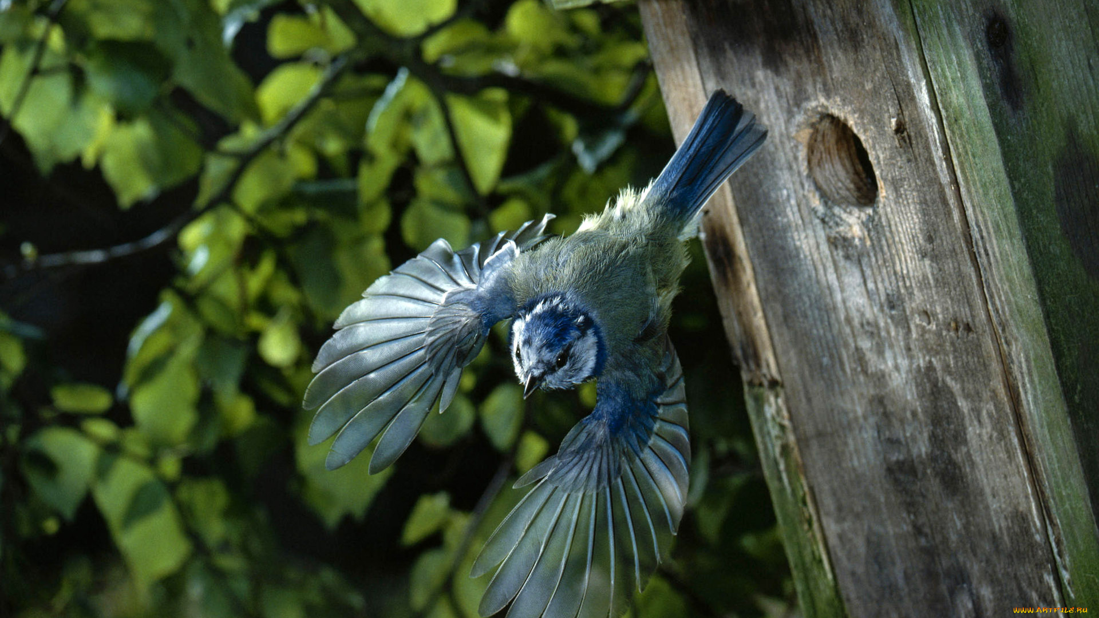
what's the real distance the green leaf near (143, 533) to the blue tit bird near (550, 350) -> 0.221 metres
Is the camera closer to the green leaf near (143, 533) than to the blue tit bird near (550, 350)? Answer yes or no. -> No
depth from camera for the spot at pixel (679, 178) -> 0.306 metres
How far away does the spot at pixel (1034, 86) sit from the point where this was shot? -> 0.251 metres
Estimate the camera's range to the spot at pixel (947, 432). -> 0.284 metres
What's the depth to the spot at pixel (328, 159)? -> 0.469 metres
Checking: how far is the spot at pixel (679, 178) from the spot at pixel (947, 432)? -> 0.093 metres
